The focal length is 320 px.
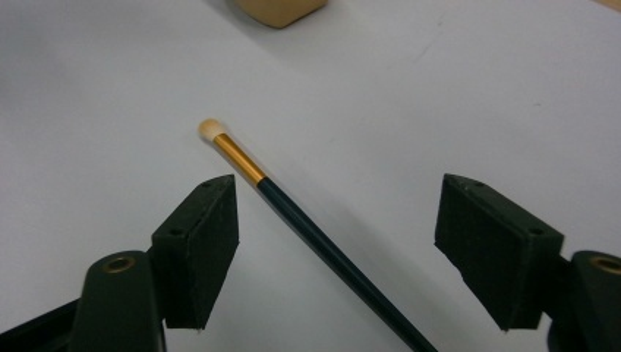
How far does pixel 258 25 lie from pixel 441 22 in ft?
0.406

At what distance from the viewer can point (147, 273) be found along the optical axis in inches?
2.45

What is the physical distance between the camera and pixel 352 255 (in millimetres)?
137

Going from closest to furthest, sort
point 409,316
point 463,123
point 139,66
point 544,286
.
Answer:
point 544,286
point 409,316
point 463,123
point 139,66

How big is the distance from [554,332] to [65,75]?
255mm

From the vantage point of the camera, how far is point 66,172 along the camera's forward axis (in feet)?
0.523

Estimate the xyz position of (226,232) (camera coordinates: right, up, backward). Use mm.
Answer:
(-23, -16, -88)

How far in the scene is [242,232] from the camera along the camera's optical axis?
0.470ft

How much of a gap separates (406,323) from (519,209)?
70 millimetres

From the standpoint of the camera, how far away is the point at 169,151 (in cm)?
16.5

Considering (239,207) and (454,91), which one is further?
(454,91)

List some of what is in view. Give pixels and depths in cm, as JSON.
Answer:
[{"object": "thin brush", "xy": [308, 226], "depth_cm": 14.1}]

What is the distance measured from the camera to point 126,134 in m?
0.171

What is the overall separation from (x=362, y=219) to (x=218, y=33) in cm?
15.7

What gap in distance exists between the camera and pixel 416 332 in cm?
12.2

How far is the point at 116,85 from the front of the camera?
189 millimetres

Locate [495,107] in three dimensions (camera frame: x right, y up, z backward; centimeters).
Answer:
(10.4, 3.8, -17.7)

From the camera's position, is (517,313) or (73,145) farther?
(73,145)
